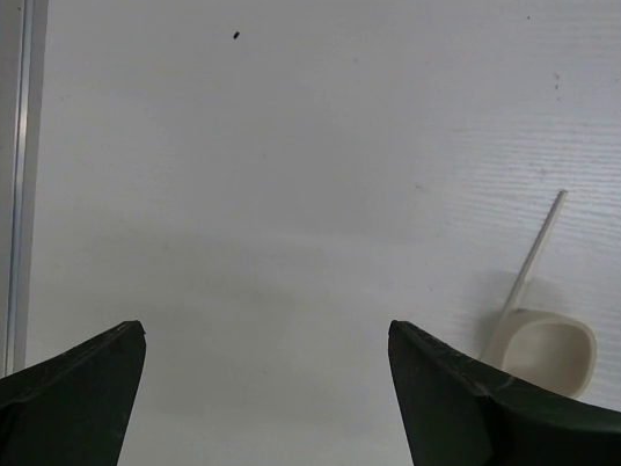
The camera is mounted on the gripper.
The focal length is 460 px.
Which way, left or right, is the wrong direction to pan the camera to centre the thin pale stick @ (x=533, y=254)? left
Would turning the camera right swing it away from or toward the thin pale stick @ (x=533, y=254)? toward
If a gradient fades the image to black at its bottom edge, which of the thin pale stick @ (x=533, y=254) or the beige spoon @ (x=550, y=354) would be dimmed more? the beige spoon
